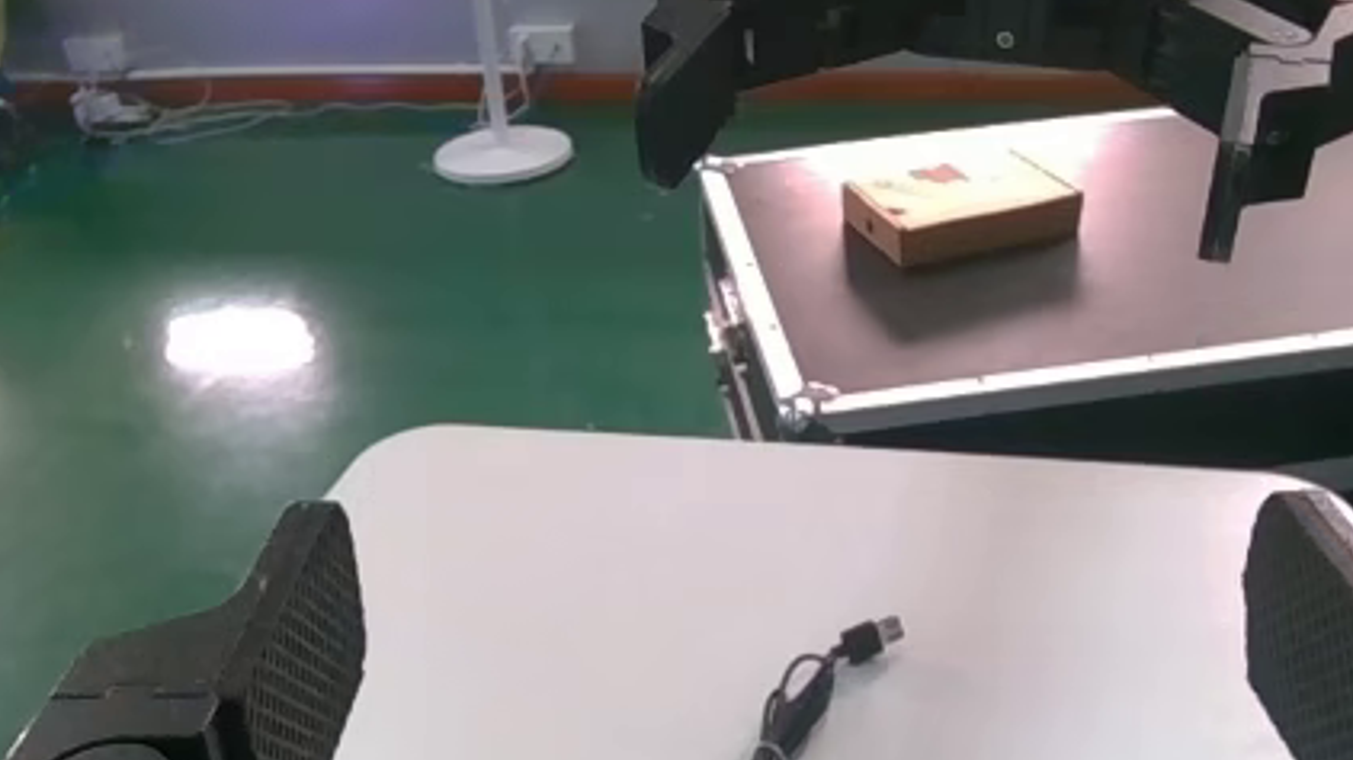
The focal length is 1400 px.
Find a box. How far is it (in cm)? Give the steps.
Position in the image: (960, 210)
Edge pixels: (851, 228), (1072, 187)
Apparent size = sqrt((1072 - 851)^2 + (228 - 187)^2) = 225 px
Real size ≈ 26.1 cm
Depth = focal length * real size / apparent size = 1400 * 26.1 / 225 = 162.4 cm
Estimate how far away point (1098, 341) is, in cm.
142.9
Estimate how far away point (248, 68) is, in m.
3.35
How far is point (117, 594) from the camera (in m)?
1.81
